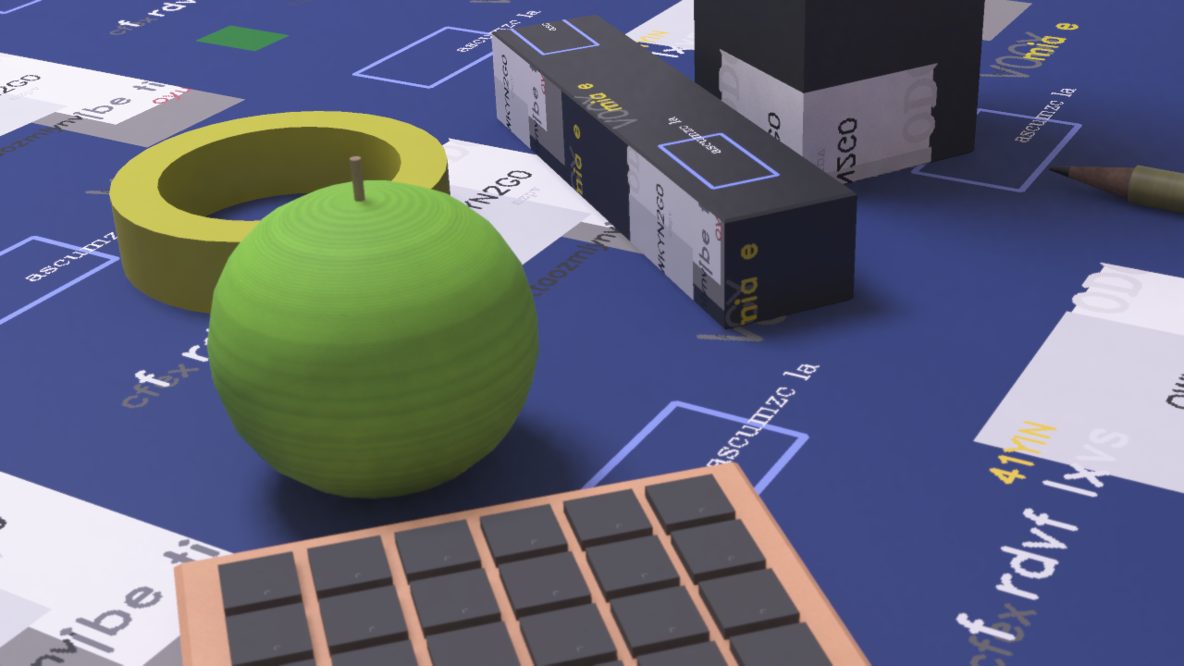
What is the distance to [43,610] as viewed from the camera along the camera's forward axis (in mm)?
381

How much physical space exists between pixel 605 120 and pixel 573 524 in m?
0.20

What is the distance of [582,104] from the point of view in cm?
55.2

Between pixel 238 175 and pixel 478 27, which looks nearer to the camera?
pixel 238 175

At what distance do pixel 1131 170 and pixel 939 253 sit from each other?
0.246ft

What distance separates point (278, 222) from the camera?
393mm

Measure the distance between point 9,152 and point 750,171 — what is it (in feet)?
0.95

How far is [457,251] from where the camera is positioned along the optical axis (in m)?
0.39

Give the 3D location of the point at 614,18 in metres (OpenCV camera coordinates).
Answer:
(0.010, -0.136, 0.740)

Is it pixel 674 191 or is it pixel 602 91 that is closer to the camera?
pixel 674 191

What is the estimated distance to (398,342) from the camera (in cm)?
37.4

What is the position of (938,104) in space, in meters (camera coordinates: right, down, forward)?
(0.117, -0.077, 0.576)

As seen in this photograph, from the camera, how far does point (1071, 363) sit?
1.512 ft

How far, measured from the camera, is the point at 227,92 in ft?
2.22

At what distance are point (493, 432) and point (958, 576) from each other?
0.11 metres

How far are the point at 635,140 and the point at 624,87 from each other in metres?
0.05

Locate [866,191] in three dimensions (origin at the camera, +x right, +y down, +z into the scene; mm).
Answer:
(91, -47, 567)

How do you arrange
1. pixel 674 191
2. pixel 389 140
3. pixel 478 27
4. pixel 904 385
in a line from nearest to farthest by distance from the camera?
1. pixel 904 385
2. pixel 674 191
3. pixel 389 140
4. pixel 478 27

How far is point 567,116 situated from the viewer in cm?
56.6

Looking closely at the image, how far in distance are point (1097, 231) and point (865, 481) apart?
0.539 ft

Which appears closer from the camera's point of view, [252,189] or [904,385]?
[904,385]

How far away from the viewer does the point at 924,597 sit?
0.37 meters

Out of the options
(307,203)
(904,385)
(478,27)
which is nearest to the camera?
(307,203)
